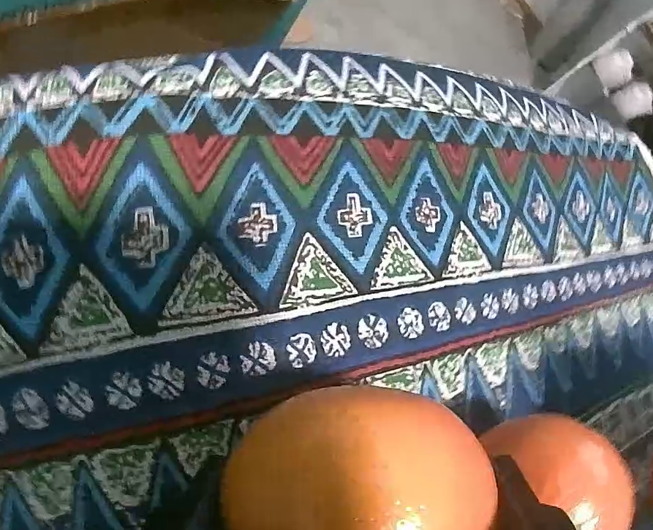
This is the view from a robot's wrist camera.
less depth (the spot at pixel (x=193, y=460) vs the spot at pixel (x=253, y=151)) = the spot at pixel (x=193, y=460)
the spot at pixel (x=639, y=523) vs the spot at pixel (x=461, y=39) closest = the spot at pixel (x=639, y=523)
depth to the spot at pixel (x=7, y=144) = 101 millimetres
